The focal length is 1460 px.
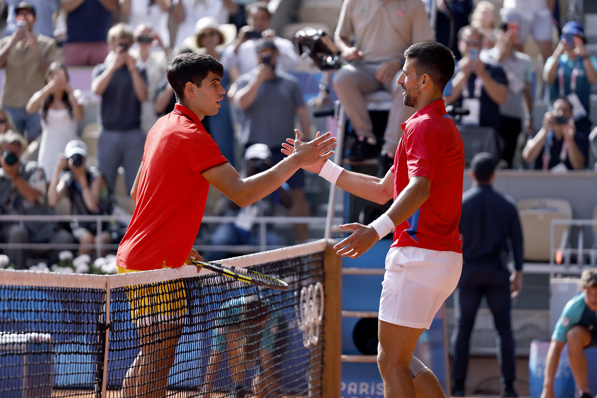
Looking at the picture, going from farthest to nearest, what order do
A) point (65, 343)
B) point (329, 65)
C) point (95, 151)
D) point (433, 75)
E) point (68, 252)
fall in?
point (95, 151) > point (68, 252) > point (329, 65) > point (433, 75) > point (65, 343)

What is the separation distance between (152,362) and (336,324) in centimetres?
402

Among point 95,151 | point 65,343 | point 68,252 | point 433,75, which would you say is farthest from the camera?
point 95,151

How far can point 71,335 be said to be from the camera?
6.96 meters

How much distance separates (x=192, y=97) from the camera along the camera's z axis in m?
6.71

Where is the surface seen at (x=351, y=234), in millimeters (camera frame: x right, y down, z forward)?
(214, 143, 5867)

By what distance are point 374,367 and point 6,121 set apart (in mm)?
8575

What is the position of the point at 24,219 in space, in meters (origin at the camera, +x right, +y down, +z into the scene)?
(-3.04, 0.23, 16.19)

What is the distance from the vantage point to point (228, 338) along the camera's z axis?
7734mm

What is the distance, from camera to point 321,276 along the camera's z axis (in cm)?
1002

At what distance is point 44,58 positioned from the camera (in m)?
20.6

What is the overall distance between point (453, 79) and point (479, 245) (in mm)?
3749

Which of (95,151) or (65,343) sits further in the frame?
(95,151)

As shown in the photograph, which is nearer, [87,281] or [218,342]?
[87,281]

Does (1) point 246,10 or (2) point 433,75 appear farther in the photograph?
(1) point 246,10

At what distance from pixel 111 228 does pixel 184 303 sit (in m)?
10.3

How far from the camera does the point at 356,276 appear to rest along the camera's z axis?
11375 millimetres

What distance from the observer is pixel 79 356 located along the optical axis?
412 inches

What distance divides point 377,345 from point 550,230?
219 inches

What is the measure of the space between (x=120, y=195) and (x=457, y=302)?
6344 mm

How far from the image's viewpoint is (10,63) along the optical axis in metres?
20.3

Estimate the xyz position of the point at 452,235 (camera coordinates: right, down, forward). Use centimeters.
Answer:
(70, 17, 659)

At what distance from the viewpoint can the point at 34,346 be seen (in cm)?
658
